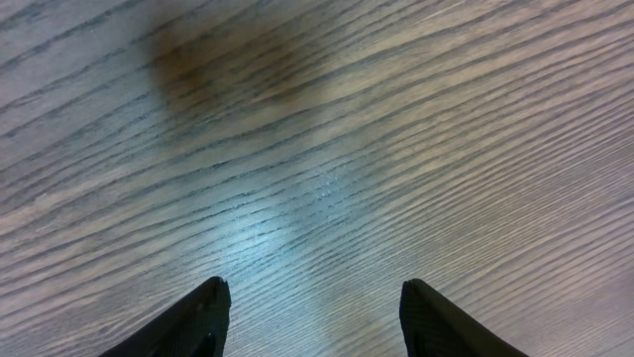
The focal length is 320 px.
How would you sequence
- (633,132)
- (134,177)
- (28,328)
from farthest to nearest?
1. (633,132)
2. (28,328)
3. (134,177)

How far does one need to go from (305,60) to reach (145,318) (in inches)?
5.96

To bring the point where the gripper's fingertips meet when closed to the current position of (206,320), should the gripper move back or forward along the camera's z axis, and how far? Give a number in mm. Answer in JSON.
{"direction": "back", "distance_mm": 18}

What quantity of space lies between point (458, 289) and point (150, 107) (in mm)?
214

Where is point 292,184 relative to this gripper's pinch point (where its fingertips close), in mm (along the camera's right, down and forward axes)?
(-10, -31, 56)

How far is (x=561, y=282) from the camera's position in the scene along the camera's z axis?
0.246 meters

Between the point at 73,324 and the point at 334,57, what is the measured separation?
177 millimetres

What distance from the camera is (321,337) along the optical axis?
207 millimetres

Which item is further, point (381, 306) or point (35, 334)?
point (381, 306)

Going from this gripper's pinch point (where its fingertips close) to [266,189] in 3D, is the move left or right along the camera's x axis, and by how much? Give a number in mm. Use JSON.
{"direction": "left", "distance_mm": 22}

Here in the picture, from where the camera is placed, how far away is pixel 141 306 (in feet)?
0.530

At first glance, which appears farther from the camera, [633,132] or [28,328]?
[633,132]

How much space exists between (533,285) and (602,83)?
0.148 m

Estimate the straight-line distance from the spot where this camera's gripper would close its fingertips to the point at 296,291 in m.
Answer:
0.093

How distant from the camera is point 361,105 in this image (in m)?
0.140

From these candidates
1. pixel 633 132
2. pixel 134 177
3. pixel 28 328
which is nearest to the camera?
pixel 134 177

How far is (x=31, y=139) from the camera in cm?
11.6

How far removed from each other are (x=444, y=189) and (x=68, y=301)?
195mm

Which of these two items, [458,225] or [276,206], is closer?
[276,206]

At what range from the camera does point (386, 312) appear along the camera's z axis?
0.211m

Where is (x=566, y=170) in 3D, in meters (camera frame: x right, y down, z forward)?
(0.151, -0.004, 0.190)

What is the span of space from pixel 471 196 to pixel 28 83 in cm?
20.5

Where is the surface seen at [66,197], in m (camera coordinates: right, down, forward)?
(-0.100, 0.008, 0.128)

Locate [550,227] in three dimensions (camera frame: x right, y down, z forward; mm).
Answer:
(157, 34, 212)

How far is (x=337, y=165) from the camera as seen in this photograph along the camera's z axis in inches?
5.96

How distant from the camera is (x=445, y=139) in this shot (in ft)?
0.523

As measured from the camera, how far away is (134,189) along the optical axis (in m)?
0.133
